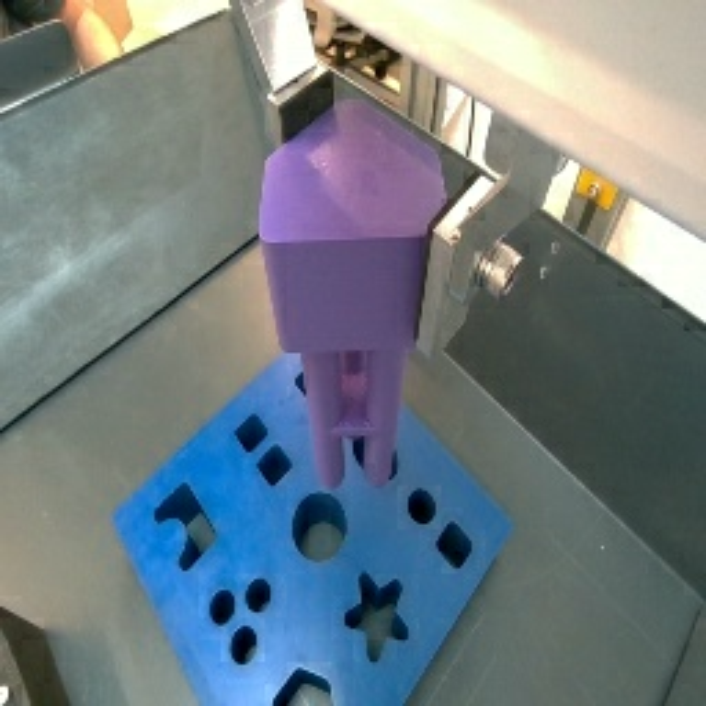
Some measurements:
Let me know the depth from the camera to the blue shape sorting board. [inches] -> 12.6
